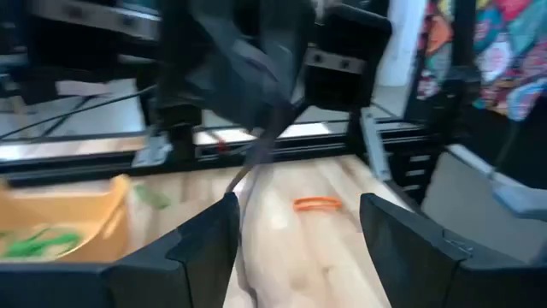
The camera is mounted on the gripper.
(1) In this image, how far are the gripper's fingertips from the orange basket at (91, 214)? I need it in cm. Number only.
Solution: 39.1
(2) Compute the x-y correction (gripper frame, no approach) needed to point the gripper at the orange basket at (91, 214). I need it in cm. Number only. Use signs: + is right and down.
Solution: (-27.0, 15.3)
